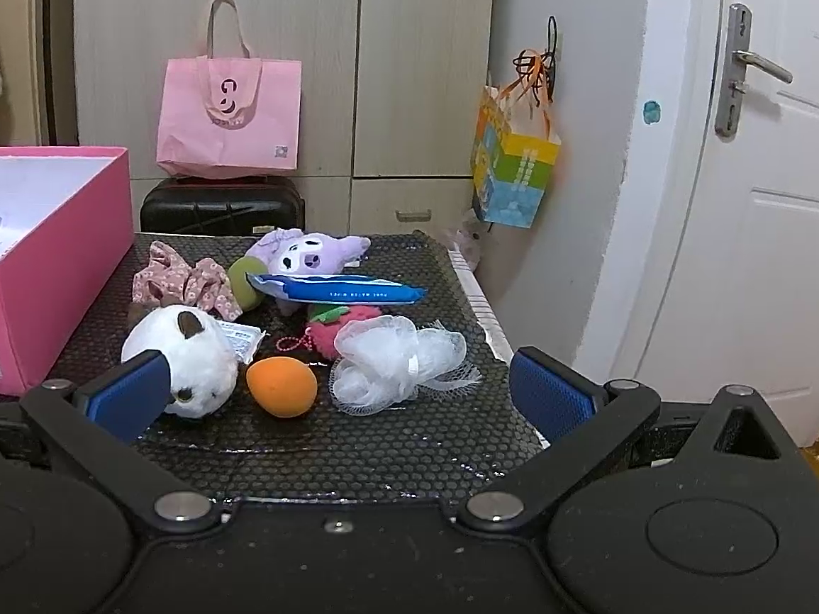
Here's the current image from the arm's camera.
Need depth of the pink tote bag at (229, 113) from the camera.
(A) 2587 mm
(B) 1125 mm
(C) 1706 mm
B
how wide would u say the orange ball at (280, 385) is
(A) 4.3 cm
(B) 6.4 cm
A
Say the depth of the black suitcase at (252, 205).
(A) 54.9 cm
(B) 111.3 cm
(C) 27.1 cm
B
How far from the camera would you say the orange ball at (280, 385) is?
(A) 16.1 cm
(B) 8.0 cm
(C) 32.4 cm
C
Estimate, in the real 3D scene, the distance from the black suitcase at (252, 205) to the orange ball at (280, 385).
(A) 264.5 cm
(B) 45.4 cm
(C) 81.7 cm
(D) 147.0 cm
C
